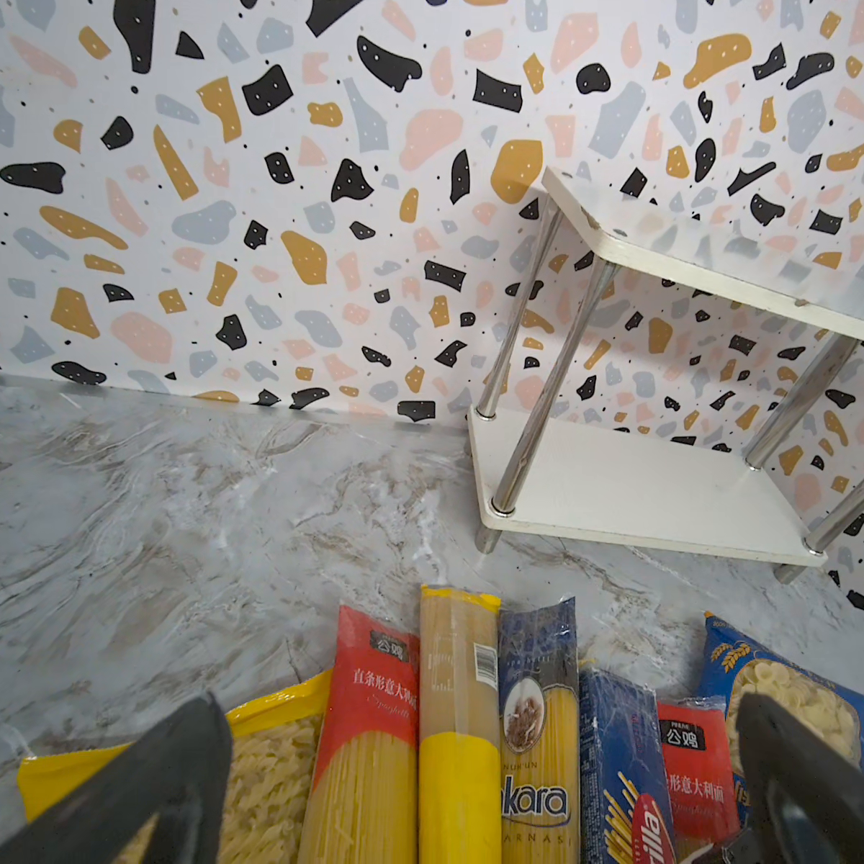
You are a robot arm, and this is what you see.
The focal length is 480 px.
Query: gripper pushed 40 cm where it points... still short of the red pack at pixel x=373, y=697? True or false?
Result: false
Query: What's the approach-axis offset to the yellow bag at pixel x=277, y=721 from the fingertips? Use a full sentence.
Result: The approach-axis offset between the TCP and the yellow bag at pixel x=277, y=721 is 17.4 cm.
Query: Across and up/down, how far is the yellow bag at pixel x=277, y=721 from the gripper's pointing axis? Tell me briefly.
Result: Shift 15.6 cm left and 23.0 cm down.
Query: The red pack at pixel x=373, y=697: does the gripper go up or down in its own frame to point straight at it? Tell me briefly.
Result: It's down.
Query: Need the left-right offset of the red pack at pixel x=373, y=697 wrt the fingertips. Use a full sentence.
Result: The off-center distance of the red pack at pixel x=373, y=697 from the gripper centerline is 9.0 cm left.
